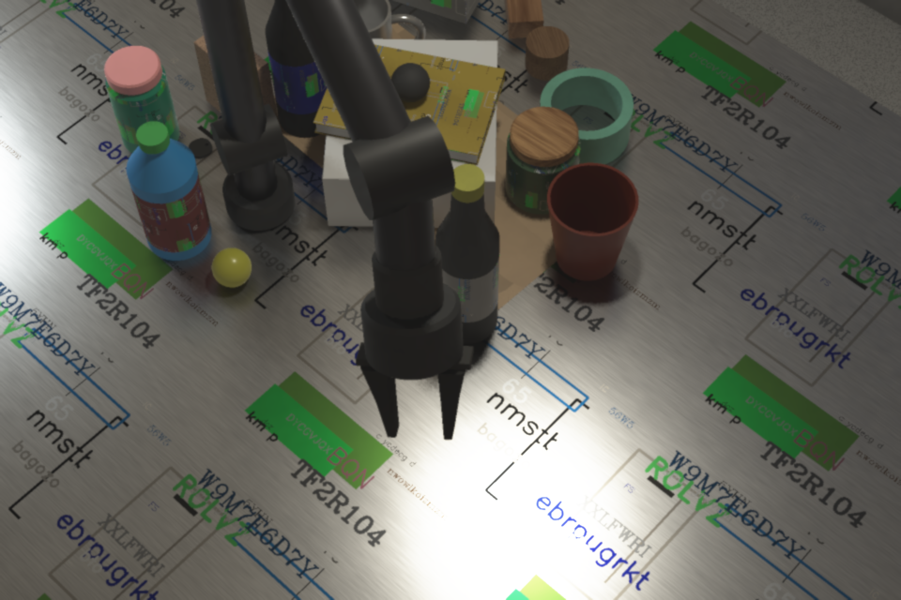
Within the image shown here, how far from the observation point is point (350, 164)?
105.0 cm

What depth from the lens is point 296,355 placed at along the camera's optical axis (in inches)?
59.95

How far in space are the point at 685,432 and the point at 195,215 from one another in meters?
0.528

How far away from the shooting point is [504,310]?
154.9cm

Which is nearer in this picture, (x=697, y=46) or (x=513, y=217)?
(x=513, y=217)

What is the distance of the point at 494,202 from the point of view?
1.564 m

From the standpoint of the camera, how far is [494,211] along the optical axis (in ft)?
5.174

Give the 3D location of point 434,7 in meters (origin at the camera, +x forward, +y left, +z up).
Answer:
(1.760, 0.019, 0.333)

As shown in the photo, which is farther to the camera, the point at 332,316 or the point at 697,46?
the point at 697,46

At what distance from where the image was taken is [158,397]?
1498 millimetres

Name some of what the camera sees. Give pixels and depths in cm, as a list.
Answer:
- key (201, 147): 166.2 cm
- cup (590, 211): 157.4 cm

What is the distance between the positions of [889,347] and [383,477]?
1.689 feet

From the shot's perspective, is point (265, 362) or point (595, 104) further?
point (595, 104)

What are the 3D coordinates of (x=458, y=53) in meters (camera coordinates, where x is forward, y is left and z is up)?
(1.627, -0.008, 0.260)

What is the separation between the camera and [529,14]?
5.683 ft

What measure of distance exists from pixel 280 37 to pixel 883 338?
2.204 feet

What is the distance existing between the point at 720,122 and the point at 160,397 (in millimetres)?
667

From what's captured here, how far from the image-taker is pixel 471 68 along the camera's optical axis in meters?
1.594
